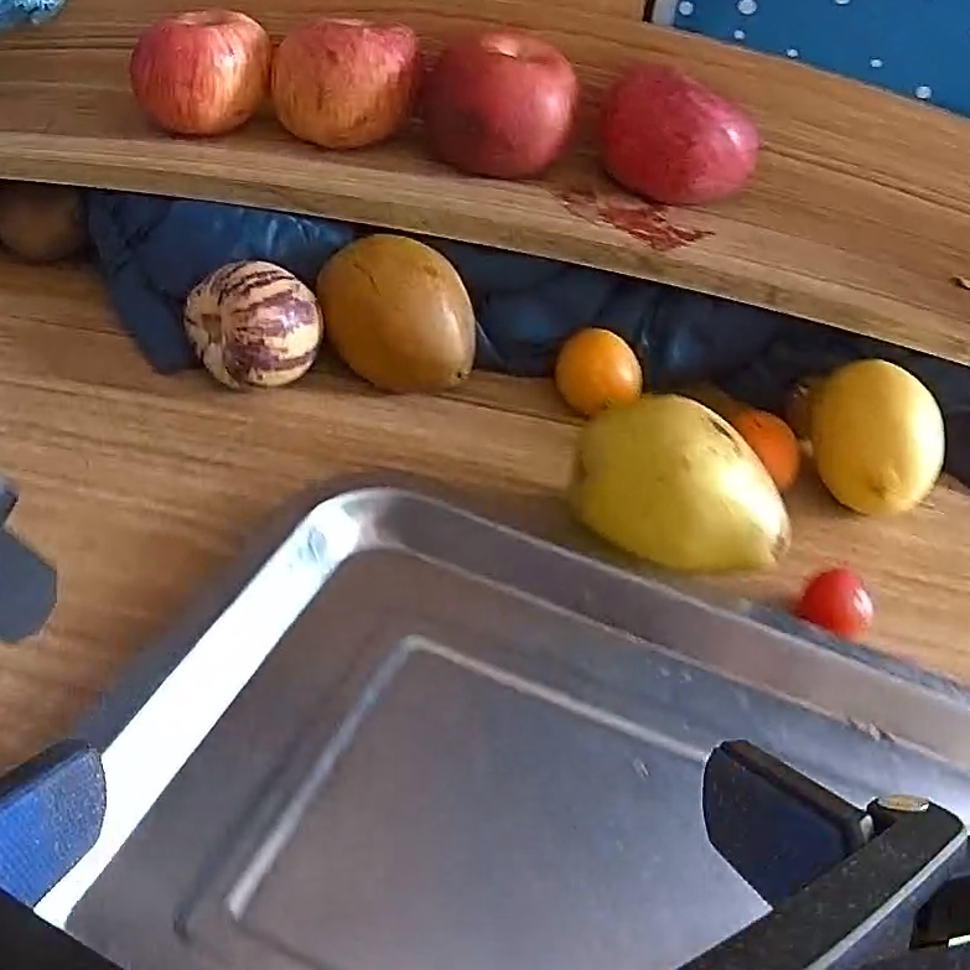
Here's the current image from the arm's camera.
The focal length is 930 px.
Q1. Looking at the yellow pear at (665, 480), how wide is it? Report lengths in centimeters.
A1. 6.8 centimeters.

Q2. Could you estimate how far the yellow pear at (665, 480) is from the camera? Report lengths in centimeters.
A2. 27.2 centimeters.

Q3. Give the 3D distance separating the yellow pear at (665, 480) and the tray at (418, 747). Report lengths in centimeters.
A3. 10.9 centimeters.

Q4. So how far away from us is the cherry tomato in this picture? Report lengths in centimeters.
A4. 27.8 centimeters.

